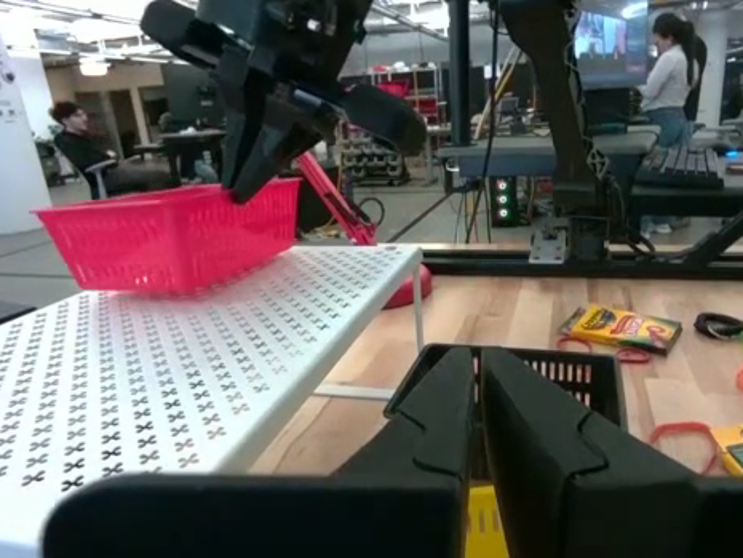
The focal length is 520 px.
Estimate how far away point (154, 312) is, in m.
0.31
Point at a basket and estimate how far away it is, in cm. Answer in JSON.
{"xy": [171, 240], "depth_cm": 30.2}
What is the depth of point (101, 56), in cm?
436.5
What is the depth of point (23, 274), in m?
3.86
